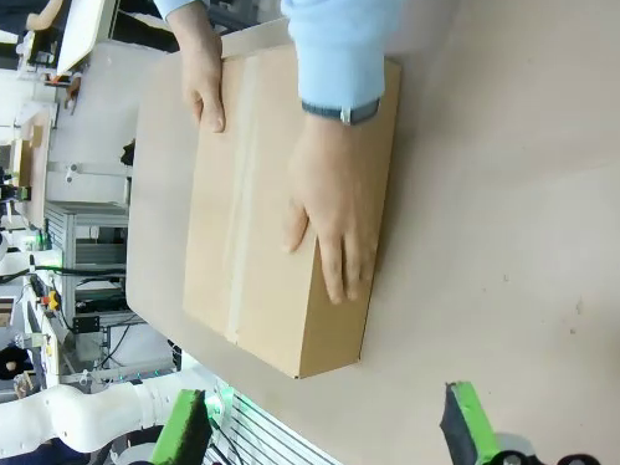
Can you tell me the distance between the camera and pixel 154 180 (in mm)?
920

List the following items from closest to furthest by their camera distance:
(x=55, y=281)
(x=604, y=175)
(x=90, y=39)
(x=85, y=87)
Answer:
(x=604, y=175) → (x=90, y=39) → (x=55, y=281) → (x=85, y=87)

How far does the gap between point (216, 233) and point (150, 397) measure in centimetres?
51.7

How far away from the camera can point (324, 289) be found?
453 millimetres

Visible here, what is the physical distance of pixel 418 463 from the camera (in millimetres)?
451

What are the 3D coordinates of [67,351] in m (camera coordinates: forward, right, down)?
(2.205, -1.354, 0.645)

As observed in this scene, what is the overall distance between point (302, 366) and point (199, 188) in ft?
0.914

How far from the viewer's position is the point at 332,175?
1.304 ft

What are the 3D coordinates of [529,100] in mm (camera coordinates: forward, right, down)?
(370, 201, -124)

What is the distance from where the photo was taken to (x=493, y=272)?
398 mm

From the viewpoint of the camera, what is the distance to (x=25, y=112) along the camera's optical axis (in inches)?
198.87

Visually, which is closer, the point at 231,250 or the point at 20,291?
the point at 231,250

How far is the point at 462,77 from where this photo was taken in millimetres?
420

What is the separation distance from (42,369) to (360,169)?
8.447 ft

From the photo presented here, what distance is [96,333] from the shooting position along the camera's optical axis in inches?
88.98

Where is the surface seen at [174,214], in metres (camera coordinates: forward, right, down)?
(0.843, -0.261, -0.036)

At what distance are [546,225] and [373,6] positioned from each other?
0.235 metres

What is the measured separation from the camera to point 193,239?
1.964ft

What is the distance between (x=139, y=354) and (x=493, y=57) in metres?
2.498

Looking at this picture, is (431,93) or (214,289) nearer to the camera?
(431,93)

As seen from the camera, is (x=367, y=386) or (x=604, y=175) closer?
(x=604, y=175)

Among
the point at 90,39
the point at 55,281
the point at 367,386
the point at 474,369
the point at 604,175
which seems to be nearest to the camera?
the point at 604,175

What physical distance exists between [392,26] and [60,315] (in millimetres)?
2265
